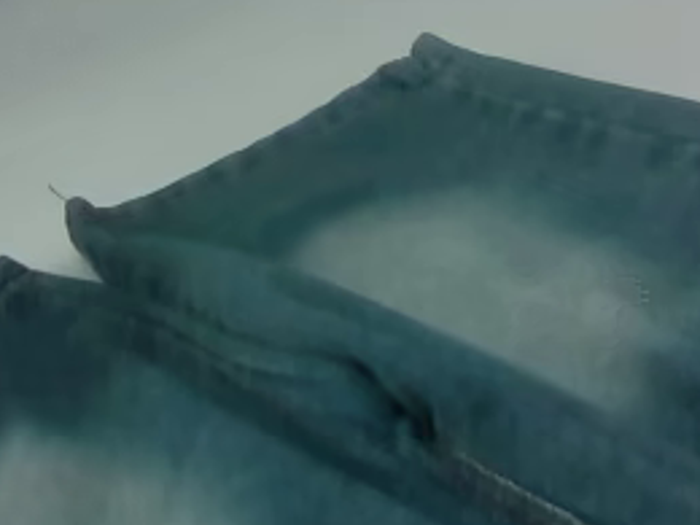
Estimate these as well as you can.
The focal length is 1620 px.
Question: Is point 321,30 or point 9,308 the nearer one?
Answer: Should be point 9,308.

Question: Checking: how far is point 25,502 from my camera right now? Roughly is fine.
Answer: Roughly 485 mm.

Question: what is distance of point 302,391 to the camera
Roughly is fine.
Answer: Point 302,391 sits about 469 mm away.

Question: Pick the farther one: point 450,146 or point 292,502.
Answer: Point 450,146 is more distant.

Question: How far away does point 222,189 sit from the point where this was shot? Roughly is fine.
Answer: About 632 mm.

